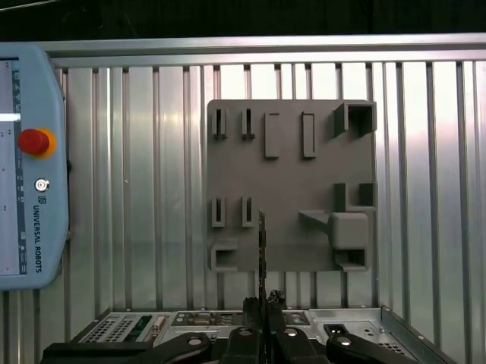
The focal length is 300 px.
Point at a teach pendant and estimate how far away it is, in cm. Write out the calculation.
Position in the image: (30, 167)
Endpoints: (34, 45), (34, 288)
Span in pixels = 288 - 45 = 243 px
Physical span ~ 29.0 cm
Distance from the camera = focal length * physical span / span in pixels = 300 * 29.0 / 243 = 35.8 cm
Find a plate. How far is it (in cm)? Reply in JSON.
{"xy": [292, 182], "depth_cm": 37.8}
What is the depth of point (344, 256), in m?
0.36
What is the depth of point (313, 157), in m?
0.38
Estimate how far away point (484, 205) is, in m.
0.39
